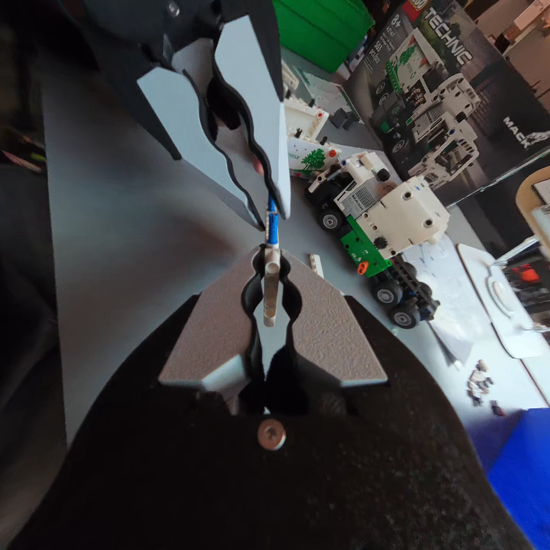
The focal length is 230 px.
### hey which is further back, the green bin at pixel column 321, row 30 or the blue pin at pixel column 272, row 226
The green bin.

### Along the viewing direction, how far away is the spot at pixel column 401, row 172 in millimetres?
Approx. 465mm.

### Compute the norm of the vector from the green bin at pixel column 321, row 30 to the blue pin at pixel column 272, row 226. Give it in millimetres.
Approx. 537mm.

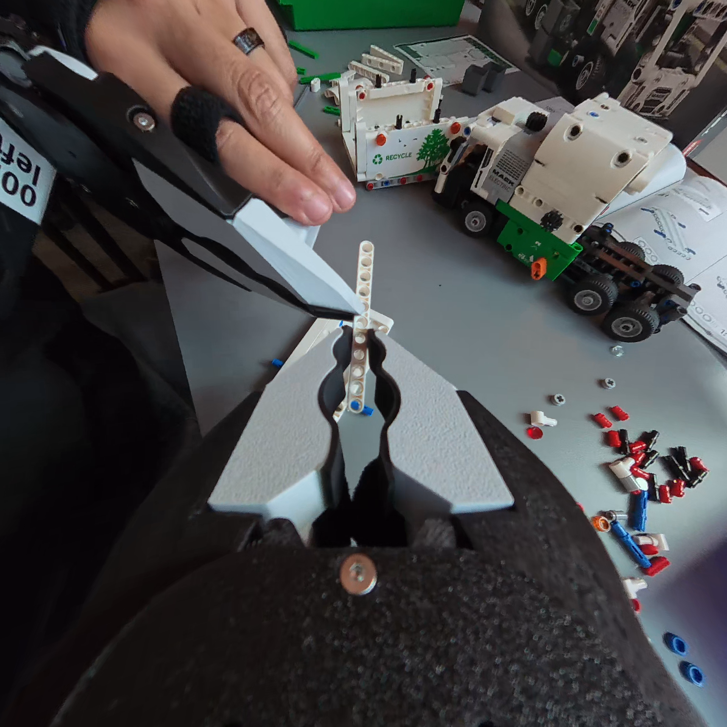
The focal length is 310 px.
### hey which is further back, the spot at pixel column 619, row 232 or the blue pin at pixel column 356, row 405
The spot at pixel column 619, row 232.

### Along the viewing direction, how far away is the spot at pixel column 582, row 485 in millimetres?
Approx. 187mm.

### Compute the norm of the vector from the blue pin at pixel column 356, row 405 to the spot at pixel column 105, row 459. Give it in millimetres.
Approx. 220mm.

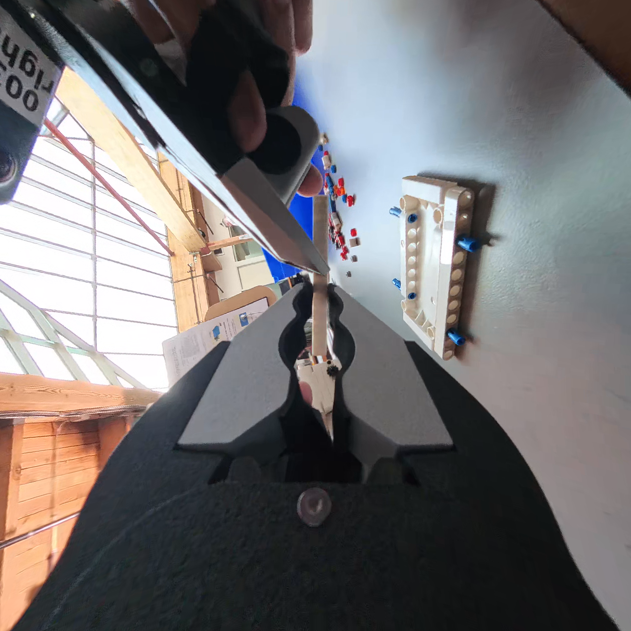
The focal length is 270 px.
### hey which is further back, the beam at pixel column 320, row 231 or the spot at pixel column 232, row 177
The beam at pixel column 320, row 231.

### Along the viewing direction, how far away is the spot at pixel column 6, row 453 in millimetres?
Approx. 2111mm.

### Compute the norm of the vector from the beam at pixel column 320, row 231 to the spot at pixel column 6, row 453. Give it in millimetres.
Approx. 3255mm.

